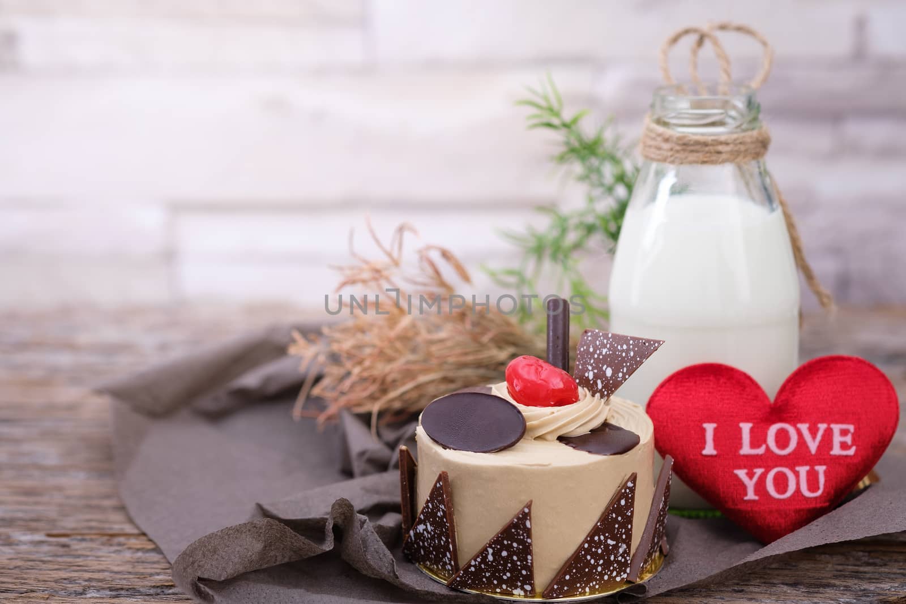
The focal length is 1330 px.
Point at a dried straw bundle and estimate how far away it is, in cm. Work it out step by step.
Position in the image: (405, 339)
Edge pixels: (309, 372), (510, 318)
Size in the image = √((510 - 309)² + (372 - 318)²) = 208 px
True size ≈ 7.9 cm
Distance from the camera = focal length · true size / size in the image = 1330 · 7.9 / 208 = 50.5 cm
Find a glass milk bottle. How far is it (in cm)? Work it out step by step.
Position in the image: (706, 258)
Edge pixels: (700, 88), (703, 504)
Size in the image = √((703 - 700)² + (504 - 88)²) = 416 px
True size ≈ 14.1 cm
Distance from the camera = focal length · true size / size in the image = 1330 · 14.1 / 416 = 45.1 cm
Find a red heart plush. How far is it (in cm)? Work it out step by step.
Position in the image: (776, 437)
Edge pixels: (656, 446), (895, 430)
Size in the image = √((895 - 656)² + (446 - 430)²) = 240 px
True size ≈ 7.7 cm
Distance from the camera = focal length · true size / size in the image = 1330 · 7.7 / 240 = 42.7 cm
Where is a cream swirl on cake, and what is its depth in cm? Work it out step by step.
Position in the image: (560, 416)
Edge pixels: (491, 391), (606, 418)
Size in the image = √((606 - 491)² + (418 - 391)²) = 118 px
True size ≈ 3.5 cm
Distance from the camera = focal length · true size / size in the image = 1330 · 3.5 / 118 = 39.4 cm
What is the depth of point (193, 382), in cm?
56.3
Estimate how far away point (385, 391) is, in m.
0.51
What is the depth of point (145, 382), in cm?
54.6
